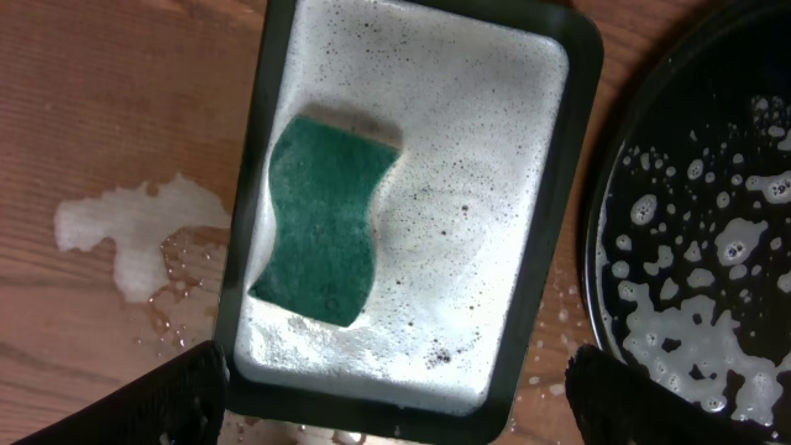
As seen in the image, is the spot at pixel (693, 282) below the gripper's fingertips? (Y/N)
N
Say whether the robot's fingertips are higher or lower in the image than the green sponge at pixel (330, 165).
lower
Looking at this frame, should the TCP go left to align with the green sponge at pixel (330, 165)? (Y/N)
Y
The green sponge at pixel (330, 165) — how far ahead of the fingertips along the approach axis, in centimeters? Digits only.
15
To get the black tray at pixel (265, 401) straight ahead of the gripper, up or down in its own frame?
down
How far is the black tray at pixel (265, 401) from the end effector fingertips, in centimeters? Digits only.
20
